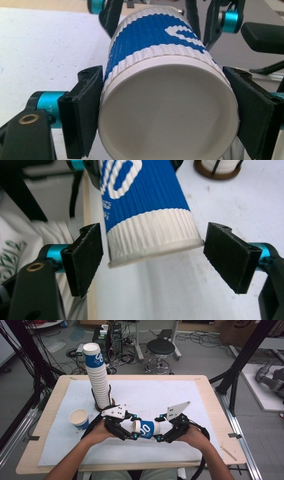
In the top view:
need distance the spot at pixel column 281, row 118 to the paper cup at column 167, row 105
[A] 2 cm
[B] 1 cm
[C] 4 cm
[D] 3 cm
[C] 4 cm
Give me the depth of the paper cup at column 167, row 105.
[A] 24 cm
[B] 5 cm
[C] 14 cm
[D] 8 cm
[D] 8 cm
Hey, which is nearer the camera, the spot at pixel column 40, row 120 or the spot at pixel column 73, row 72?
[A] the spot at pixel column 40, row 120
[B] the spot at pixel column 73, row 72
[A] the spot at pixel column 40, row 120
